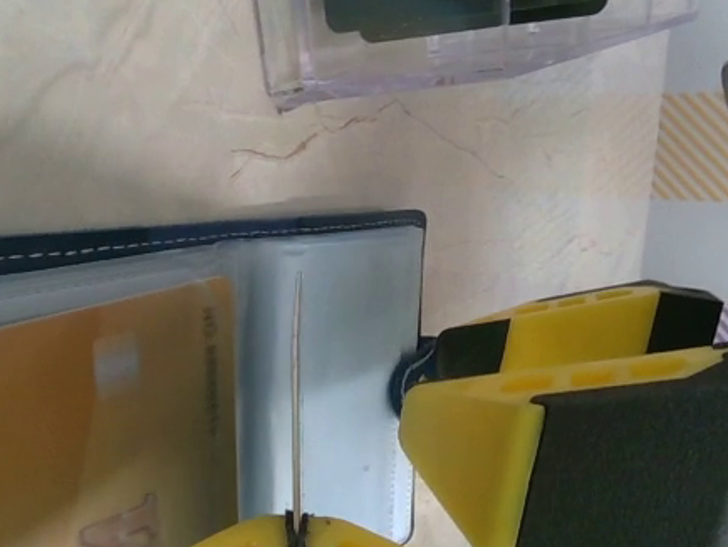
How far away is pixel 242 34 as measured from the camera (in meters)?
0.13

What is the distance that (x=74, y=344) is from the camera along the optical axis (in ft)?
0.31

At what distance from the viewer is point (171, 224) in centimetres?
12.3

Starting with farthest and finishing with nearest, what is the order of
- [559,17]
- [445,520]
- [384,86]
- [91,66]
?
1. [445,520]
2. [384,86]
3. [559,17]
4. [91,66]

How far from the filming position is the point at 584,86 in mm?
345

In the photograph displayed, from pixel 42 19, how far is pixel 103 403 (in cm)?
6.0

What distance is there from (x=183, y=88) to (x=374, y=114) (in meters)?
0.07

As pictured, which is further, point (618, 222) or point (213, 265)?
point (618, 222)

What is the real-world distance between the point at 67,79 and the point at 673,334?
16.4 centimetres

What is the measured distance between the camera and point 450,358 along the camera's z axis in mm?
194

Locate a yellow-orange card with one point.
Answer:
[71,458]

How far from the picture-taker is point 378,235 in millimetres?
169

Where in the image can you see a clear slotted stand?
(438, 62)

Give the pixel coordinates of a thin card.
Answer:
[299,390]

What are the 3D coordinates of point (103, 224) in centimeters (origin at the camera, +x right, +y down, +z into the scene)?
(-4.5, -0.9, 11.0)

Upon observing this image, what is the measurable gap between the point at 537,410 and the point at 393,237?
0.07 metres

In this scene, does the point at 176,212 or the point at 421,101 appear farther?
the point at 421,101

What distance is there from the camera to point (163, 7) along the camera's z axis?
0.12m

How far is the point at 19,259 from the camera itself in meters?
0.10

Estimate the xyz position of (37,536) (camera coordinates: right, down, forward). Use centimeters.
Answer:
(-4.9, 3.9, 9.1)
